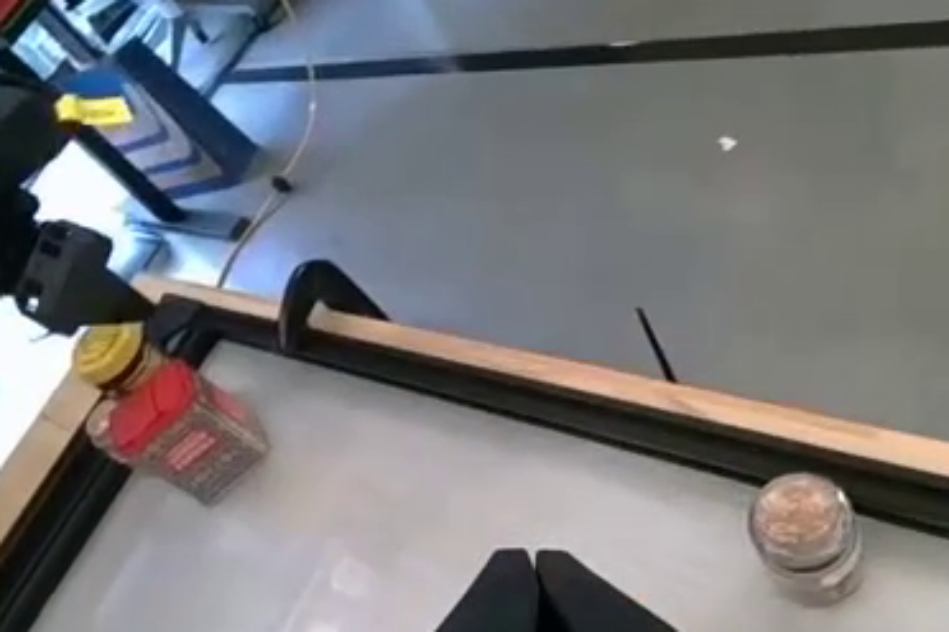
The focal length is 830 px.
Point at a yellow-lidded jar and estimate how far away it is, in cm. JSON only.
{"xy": [116, 363], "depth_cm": 52.4}
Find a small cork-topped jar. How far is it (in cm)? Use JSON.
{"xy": [799, 518], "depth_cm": 32.1}
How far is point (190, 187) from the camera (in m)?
2.63
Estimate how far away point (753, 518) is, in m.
0.33
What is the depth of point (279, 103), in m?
2.76
